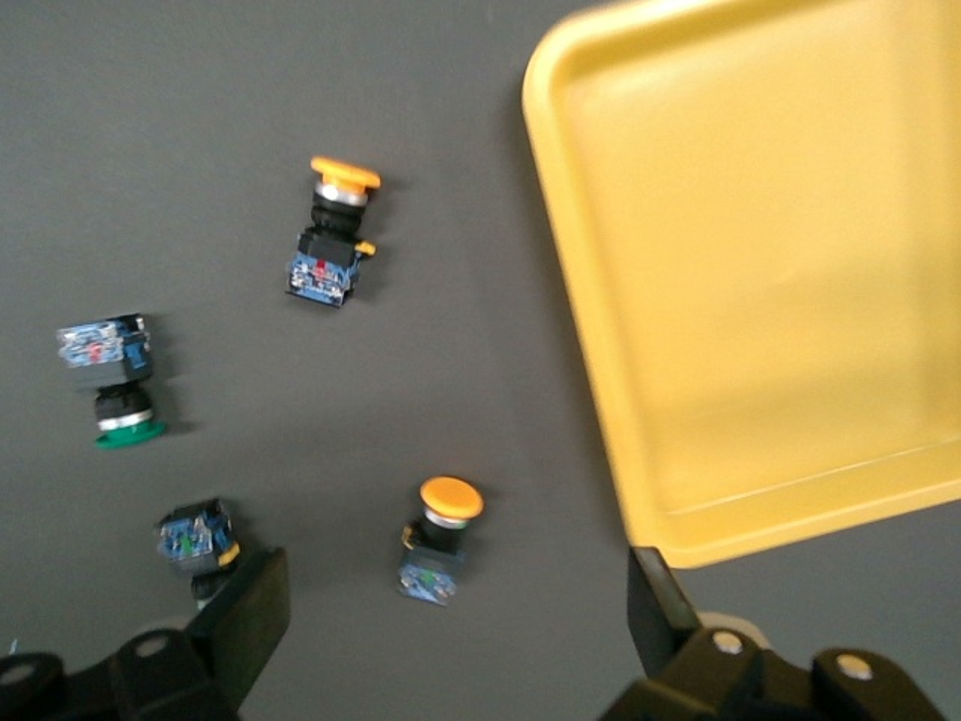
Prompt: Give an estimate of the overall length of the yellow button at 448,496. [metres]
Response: I'd put the yellow button at 448,496 at 0.04 metres.

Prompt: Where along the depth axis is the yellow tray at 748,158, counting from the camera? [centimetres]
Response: Close to 34 centimetres.

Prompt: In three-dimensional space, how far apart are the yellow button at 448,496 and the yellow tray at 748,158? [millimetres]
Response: It comes to 276 millimetres.

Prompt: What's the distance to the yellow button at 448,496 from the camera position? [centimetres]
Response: Estimated at 38 centimetres.

